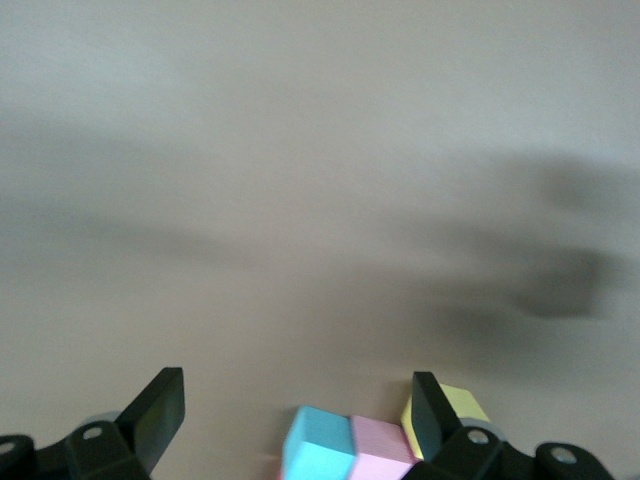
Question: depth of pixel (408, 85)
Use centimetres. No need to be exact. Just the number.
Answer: 37

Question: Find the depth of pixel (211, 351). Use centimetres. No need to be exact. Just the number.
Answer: 42

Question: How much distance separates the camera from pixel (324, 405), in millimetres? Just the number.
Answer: 446

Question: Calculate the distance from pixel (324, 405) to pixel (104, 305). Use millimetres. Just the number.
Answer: 265

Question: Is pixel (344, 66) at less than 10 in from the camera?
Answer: No

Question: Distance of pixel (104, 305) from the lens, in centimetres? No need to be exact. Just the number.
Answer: 40

